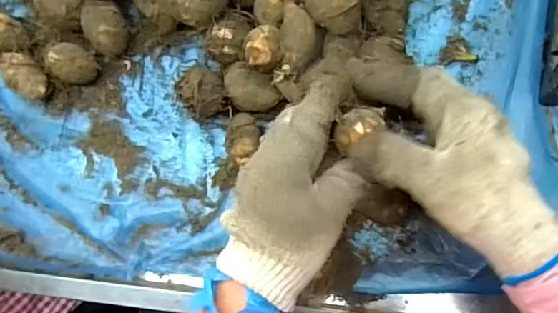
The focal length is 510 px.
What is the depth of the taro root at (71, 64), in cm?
47.2
